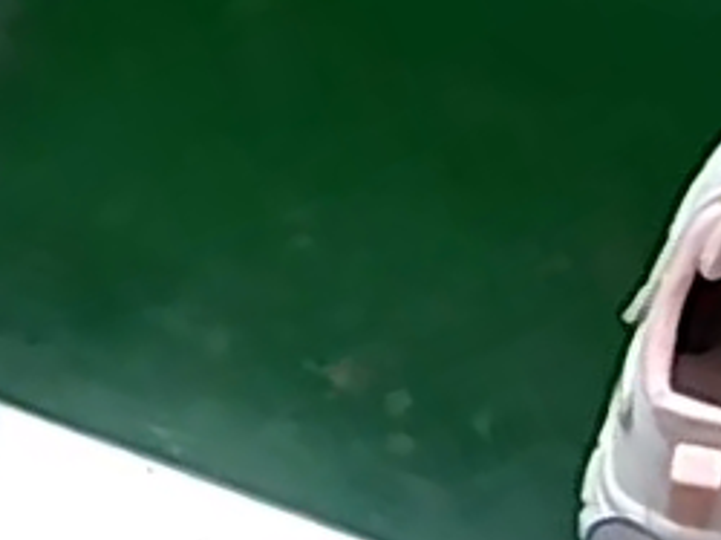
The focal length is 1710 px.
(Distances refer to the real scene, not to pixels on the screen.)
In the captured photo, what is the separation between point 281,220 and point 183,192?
47mm

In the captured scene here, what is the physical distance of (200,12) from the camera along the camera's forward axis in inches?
32.15

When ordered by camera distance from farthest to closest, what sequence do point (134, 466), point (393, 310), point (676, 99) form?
1. point (676, 99)
2. point (393, 310)
3. point (134, 466)

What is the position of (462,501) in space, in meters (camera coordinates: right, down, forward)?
(0.039, 0.087, 0.643)

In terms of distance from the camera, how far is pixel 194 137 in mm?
766

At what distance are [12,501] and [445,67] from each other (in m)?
0.30

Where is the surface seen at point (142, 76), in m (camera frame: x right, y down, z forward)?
(-0.100, -0.089, 0.790)

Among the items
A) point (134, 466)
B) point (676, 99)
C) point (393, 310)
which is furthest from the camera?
point (676, 99)

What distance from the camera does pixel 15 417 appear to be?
25.12 inches

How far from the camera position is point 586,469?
62.3cm

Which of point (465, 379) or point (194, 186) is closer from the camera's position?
point (465, 379)

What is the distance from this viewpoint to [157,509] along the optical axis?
2.000 ft

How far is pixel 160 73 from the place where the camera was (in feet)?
2.60

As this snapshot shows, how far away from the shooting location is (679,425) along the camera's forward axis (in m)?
0.53

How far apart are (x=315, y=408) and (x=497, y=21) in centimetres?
23.2

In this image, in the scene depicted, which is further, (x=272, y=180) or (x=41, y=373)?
(x=272, y=180)

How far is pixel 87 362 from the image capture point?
680 mm

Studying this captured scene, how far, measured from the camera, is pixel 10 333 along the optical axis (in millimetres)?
690

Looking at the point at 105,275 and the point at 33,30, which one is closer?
the point at 105,275

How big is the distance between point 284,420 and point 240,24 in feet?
0.75

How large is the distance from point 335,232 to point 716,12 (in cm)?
22.1

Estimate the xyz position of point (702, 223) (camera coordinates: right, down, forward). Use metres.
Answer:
(0.115, -0.015, 0.580)

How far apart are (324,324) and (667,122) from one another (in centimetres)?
19.3
